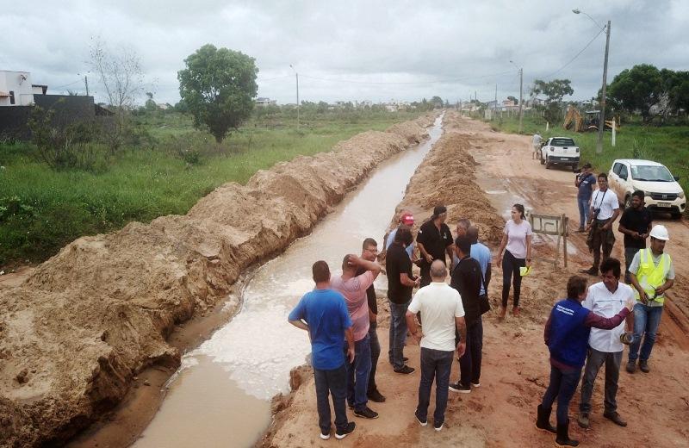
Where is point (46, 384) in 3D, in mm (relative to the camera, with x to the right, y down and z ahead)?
(-3711, 2003, 5945)

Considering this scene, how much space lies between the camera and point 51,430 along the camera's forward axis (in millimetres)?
5664

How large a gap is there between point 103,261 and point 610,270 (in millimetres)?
8493

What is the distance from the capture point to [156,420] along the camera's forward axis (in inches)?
265

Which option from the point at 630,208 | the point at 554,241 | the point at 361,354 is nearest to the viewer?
the point at 361,354

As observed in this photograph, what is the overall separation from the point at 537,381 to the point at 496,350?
890mm

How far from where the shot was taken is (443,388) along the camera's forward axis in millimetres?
5023

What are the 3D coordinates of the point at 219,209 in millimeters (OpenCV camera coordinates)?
(-3516, -399, 13375)

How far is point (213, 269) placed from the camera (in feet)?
35.3

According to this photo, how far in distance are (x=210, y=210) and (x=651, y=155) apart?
2087 centimetres

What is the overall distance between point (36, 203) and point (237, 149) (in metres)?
15.9

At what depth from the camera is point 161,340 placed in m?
8.03

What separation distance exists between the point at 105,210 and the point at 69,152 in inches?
266

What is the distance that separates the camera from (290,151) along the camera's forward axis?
27.1 m

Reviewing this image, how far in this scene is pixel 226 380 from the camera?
25.3 feet

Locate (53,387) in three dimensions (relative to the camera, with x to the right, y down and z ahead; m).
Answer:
(-3.61, 2.03, 5.92)

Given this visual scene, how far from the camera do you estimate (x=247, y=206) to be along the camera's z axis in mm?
13828

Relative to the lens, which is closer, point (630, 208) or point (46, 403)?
point (46, 403)

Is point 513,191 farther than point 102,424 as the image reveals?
Yes

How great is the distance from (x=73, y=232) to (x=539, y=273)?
10937 mm

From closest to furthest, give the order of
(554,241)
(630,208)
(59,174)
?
(630,208)
(554,241)
(59,174)

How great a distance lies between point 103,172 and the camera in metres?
17.6

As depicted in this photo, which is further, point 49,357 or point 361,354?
point 49,357
